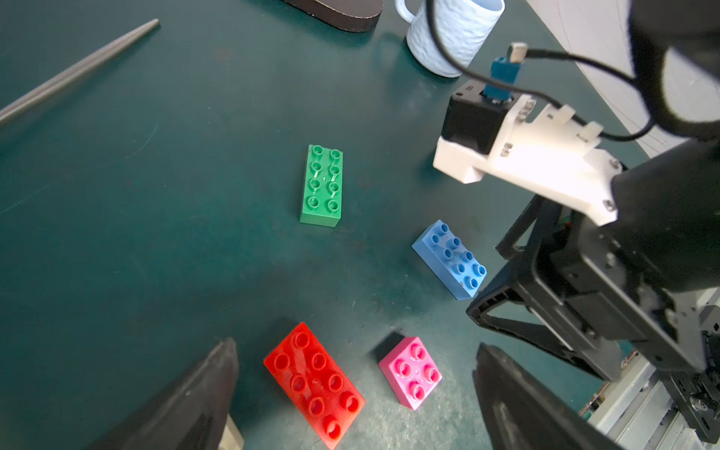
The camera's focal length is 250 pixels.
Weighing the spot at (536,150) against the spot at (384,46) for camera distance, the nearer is the spot at (536,150).
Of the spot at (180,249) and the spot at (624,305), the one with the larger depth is the spot at (180,249).
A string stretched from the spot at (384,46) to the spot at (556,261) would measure 0.33 m.
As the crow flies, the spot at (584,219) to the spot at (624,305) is 0.04 m.
